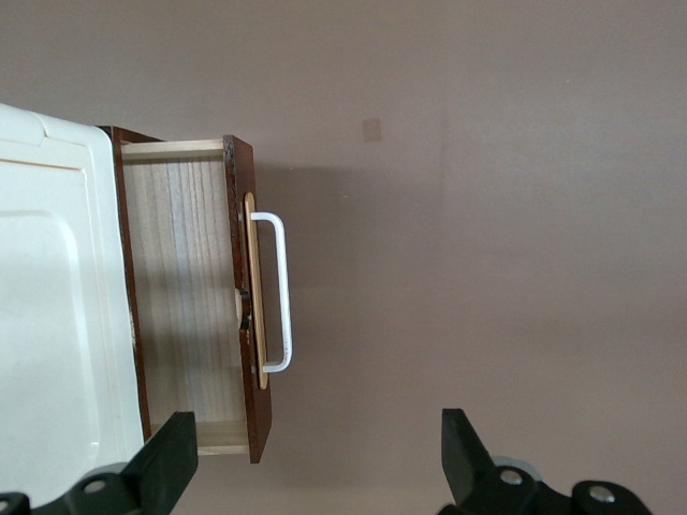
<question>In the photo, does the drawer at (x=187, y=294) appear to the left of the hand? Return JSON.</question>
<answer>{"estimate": true}</answer>
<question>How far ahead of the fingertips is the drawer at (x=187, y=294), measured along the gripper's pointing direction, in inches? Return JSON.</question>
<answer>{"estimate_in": 10.8}</answer>
